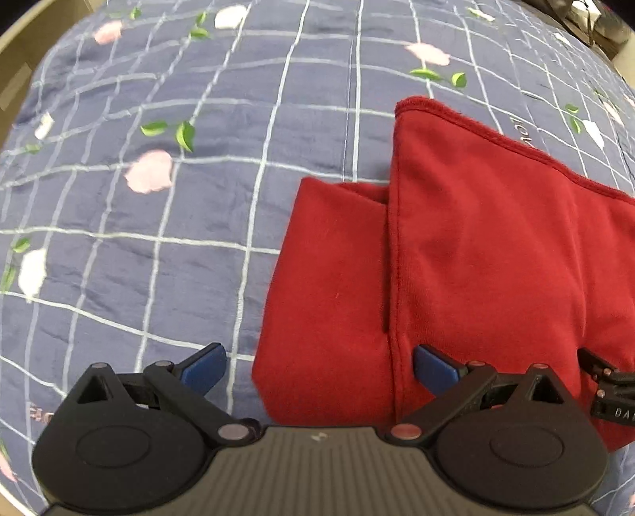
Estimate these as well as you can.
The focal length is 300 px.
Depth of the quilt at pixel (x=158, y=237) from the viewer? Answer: 18.7 centimetres
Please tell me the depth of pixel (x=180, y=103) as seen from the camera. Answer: 21.8 centimetres
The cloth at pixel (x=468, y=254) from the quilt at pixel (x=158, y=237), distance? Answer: 20.2 centimetres
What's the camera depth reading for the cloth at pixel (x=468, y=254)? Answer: 14.9 centimetres
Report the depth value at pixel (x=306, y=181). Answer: 17.6 centimetres
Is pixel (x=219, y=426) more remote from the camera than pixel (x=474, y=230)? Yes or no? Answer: no
